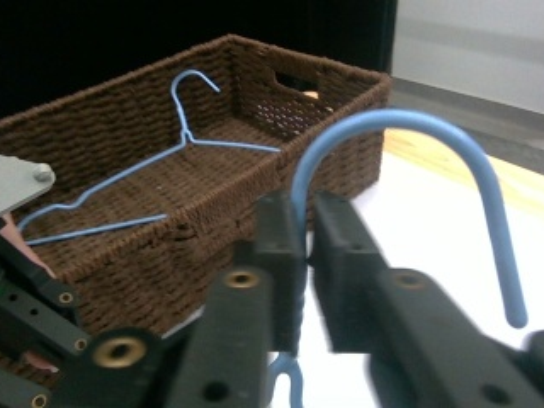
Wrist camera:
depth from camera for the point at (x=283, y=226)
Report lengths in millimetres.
88 mm.

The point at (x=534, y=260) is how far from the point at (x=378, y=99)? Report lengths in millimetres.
I get 196 mm.

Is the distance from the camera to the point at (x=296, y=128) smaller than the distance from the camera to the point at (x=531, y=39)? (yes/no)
Yes

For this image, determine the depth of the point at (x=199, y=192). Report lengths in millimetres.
Depth: 437 mm.

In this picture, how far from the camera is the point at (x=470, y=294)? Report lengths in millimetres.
I'd estimate 303 mm.

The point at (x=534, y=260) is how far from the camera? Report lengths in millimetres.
The camera is 321 mm from the point at (x=534, y=260).

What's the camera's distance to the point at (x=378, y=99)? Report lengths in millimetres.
It's about 341 mm away.

